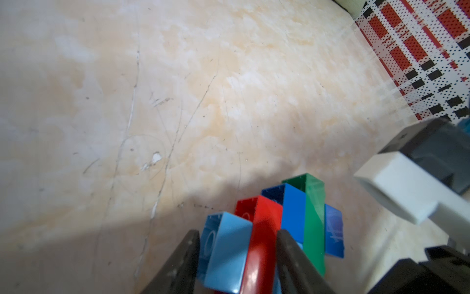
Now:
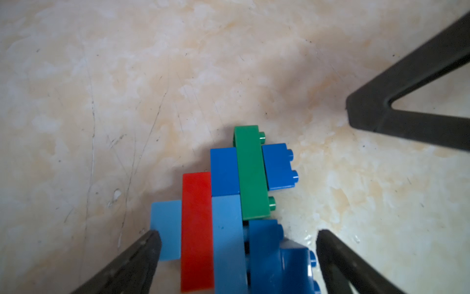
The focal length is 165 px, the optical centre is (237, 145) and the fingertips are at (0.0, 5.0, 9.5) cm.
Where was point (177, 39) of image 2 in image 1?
[228, 34]
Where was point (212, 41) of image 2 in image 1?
[256, 51]
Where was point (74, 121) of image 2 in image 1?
[112, 62]
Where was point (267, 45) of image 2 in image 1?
[295, 75]
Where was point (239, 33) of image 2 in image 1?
[276, 55]
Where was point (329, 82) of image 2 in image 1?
[333, 121]
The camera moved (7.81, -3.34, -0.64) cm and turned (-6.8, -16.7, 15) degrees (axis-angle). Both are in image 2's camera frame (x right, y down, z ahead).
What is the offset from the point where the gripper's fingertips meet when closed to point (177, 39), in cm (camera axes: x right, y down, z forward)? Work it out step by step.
Match in image 1: (228, 34)
Lens distortion: small
Without the rotation = (228, 34) rotated by (6.8, 16.7, -15) degrees = (243, 3)
Shift in x = 243 - 177 = 66 px
Pixels from centre = 243 - 237 = 6 px
Depth = (focal length * move right - pixels from centre * move ahead) / shift = (165 * 7.81 - 6 * (-0.64)) / 66 = (1288.65 - (-3.84)) / 66 = 1292.49 / 66 = 19.6 cm
Right of the camera ~ -7.1 cm
Down from the camera ~ -11.8 cm
Offset = (right, down, depth) - fingertips = (-7.1, -11.8, 19.6) - (0.0, 5.0, 9.5) = (-7.1, -16.8, 10.1) cm
Would closing now pinch that exact spot? no
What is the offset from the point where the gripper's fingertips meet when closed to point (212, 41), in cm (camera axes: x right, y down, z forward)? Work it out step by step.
Match in image 1: (256, 51)
Lens distortion: small
Without the rotation = (256, 51) rotated by (6.8, 16.7, -15) degrees = (279, 8)
Shift in x = 279 - 212 = 67 px
Pixels from centre = 279 - 237 = 42 px
Depth = (focal length * move right - pixels from centre * move ahead) / shift = (165 * 7.81 - 42 * (-0.64)) / 67 = (1288.65 - (-26.88)) / 67 = 1315.53 / 67 = 19.6 cm
Right of the camera ~ -3.0 cm
Down from the camera ~ -11.5 cm
Offset = (right, down, depth) - fingertips = (-3.0, -11.5, 19.6) - (0.0, 5.0, 9.5) = (-3.0, -16.5, 10.1) cm
Would closing now pinch that exact spot? no
